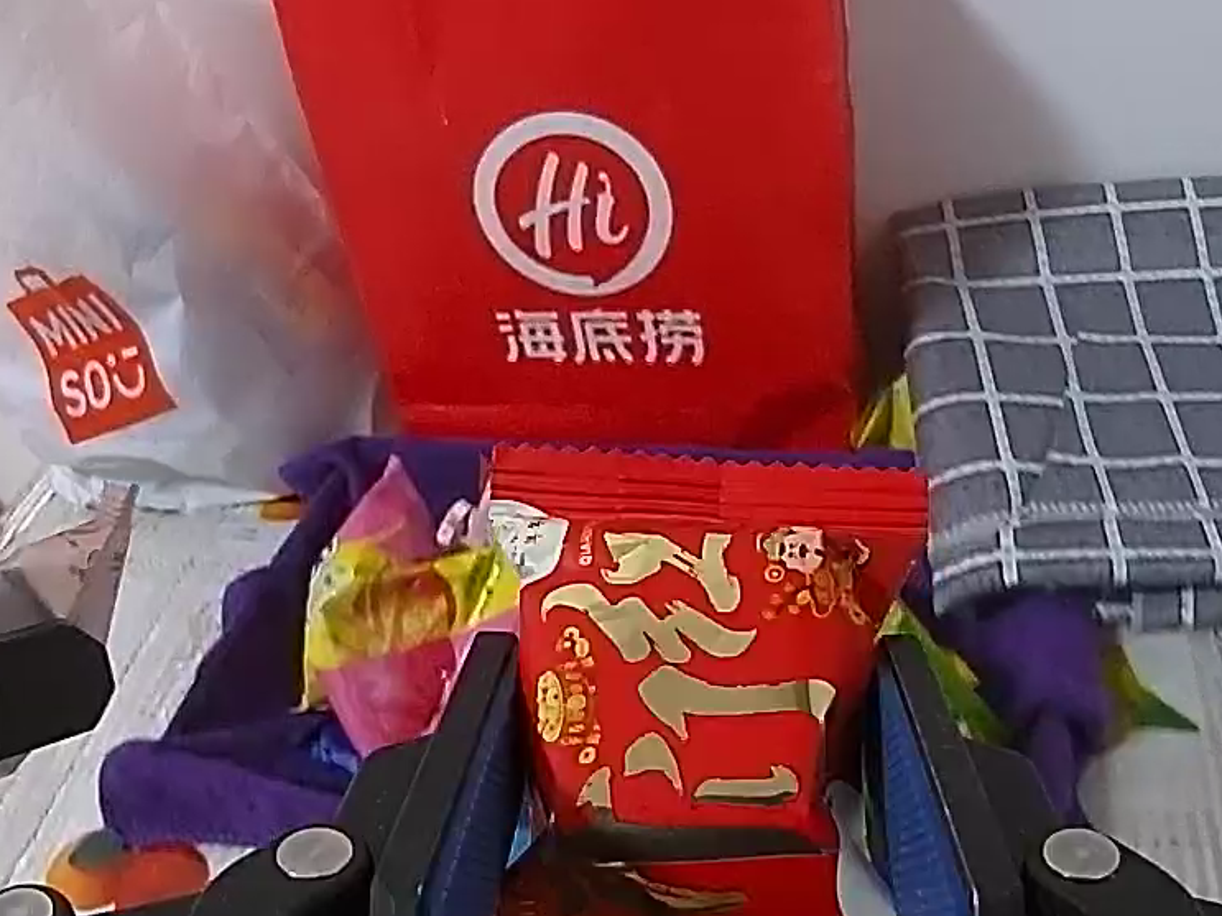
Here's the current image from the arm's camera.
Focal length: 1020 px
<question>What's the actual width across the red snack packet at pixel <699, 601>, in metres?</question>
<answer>Maybe 0.039 metres.</answer>
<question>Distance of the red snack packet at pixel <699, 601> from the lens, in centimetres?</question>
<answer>Around 11.0 centimetres.</answer>
